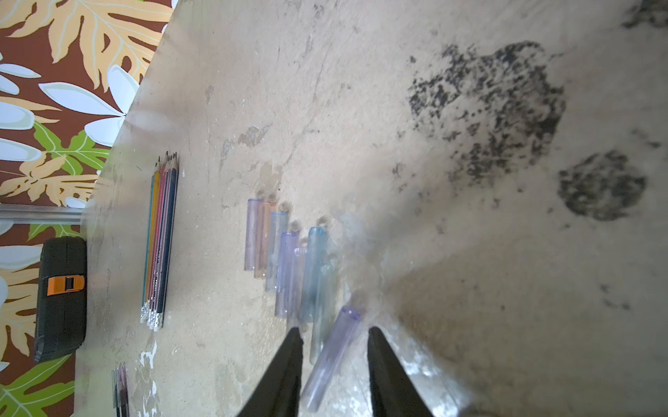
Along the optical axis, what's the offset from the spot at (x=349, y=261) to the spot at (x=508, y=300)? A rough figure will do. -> -4cm
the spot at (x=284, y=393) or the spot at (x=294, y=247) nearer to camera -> the spot at (x=284, y=393)
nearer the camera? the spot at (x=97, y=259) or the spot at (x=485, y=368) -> the spot at (x=485, y=368)
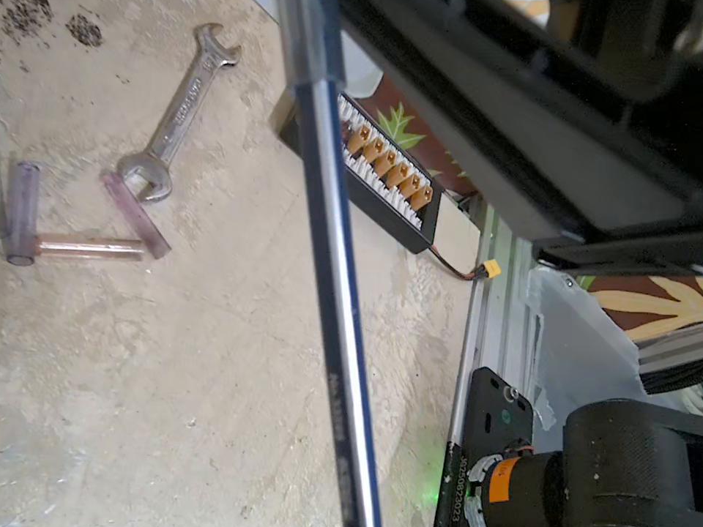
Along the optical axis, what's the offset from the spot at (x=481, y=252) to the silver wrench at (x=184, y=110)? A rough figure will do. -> -16cm
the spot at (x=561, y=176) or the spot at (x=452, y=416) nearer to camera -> the spot at (x=561, y=176)
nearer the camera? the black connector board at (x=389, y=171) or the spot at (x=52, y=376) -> the spot at (x=52, y=376)
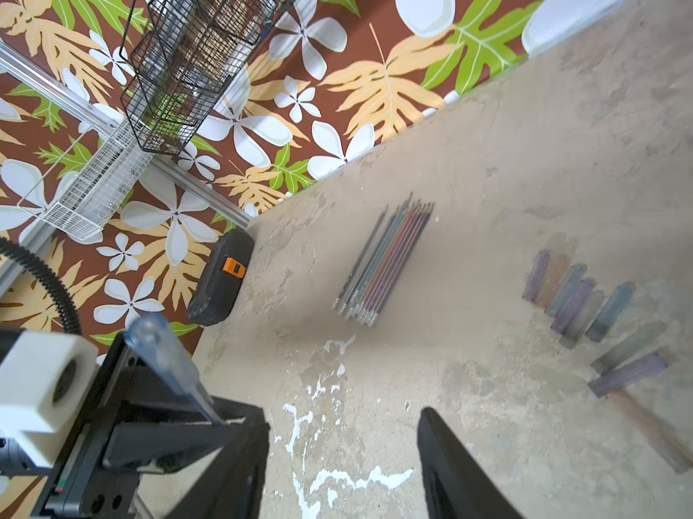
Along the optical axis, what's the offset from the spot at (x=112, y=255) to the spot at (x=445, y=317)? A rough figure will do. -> -41cm
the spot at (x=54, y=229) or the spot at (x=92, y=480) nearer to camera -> the spot at (x=92, y=480)
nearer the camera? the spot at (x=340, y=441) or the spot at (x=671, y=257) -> the spot at (x=671, y=257)
